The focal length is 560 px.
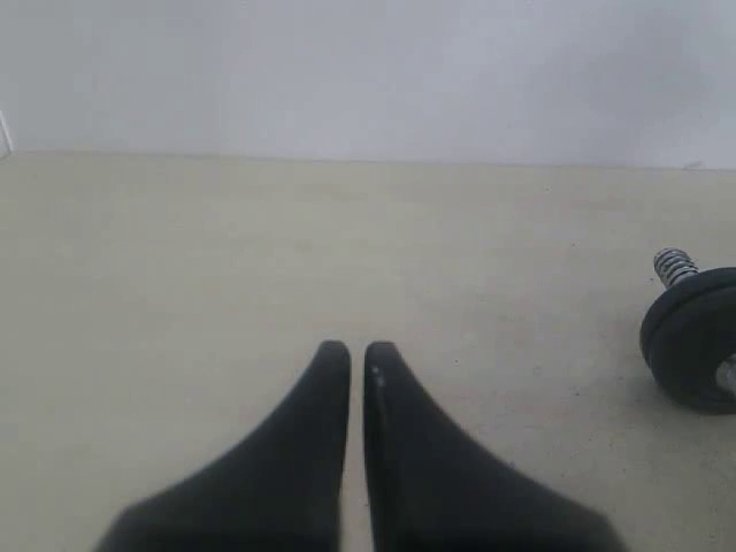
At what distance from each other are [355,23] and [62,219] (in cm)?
32.9

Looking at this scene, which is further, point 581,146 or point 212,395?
point 581,146

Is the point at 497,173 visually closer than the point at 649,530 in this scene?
No

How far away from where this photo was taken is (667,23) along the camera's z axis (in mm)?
557

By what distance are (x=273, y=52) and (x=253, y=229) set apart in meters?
0.185

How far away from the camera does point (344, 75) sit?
1.893 ft

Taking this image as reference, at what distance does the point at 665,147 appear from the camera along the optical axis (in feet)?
2.043

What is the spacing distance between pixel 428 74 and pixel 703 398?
38.7cm

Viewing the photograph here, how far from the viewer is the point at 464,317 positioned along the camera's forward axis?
410 millimetres

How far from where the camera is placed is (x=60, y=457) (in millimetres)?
306

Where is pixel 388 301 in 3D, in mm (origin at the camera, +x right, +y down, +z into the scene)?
(17, 39, 424)

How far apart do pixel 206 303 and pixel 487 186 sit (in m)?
0.317

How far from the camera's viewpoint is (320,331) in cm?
39.4

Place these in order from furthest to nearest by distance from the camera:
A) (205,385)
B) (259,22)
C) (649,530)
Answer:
(259,22) > (205,385) > (649,530)

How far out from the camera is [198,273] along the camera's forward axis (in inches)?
17.76

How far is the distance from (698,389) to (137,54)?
55.3 centimetres

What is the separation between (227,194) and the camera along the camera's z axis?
0.566 metres

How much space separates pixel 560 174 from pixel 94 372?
491mm

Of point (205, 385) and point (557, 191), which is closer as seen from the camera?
point (205, 385)

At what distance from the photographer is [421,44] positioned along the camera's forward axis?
561 mm

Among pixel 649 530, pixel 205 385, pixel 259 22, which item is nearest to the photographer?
pixel 649 530

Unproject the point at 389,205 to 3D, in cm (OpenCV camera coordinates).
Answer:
(2.3, -4.4, 55.3)

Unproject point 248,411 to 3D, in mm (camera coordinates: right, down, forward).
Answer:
(-69, 94, 334)
